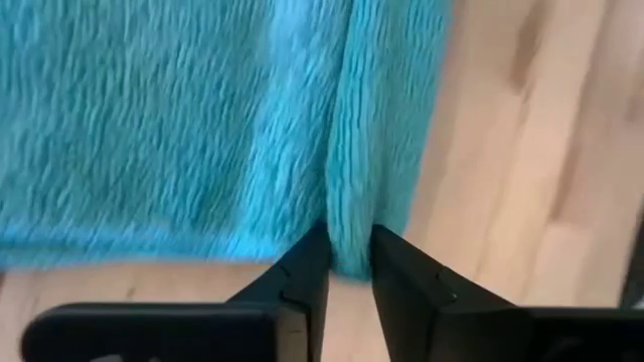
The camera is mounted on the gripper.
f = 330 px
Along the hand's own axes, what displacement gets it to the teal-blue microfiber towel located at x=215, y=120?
Left by 4.4 centimeters; up by 3.9 centimeters; forward by 0.6 centimeters.
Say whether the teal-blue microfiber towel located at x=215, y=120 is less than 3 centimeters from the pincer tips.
No.
